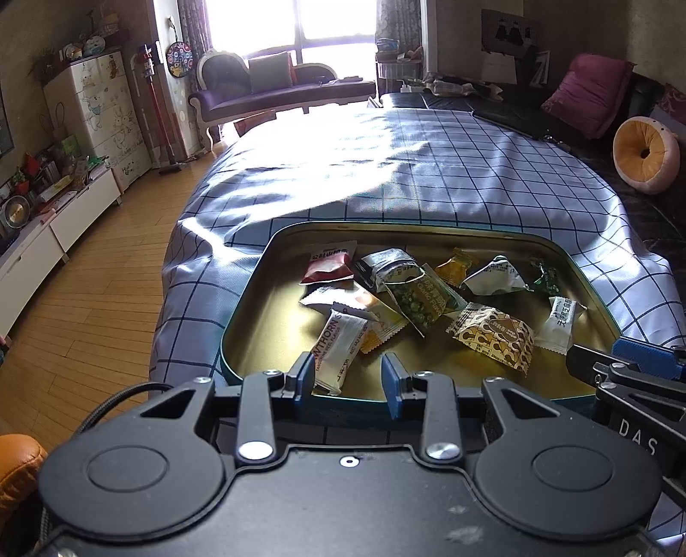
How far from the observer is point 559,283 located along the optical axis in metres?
0.28

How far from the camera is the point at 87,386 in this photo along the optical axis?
835mm

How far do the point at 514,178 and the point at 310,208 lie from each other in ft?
0.97

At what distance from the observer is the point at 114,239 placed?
159.2 centimetres

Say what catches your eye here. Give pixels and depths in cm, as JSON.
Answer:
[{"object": "tin", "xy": [245, 326], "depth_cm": 23.1}]

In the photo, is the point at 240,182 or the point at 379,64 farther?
the point at 379,64

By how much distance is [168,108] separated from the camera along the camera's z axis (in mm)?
2103

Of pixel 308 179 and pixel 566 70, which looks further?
pixel 566 70

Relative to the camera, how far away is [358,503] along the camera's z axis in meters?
0.05

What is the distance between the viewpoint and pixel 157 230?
1.60 m

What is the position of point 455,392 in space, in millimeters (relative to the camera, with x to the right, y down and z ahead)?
(29, 32, 84)

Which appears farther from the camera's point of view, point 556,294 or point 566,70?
point 566,70

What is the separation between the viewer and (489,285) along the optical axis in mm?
258

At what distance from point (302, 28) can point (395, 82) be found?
1120 millimetres

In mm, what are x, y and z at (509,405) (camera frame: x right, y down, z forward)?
(42, 33, 74)

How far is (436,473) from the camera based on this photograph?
53mm

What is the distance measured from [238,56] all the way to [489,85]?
7.241ft

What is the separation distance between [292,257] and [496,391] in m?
0.27
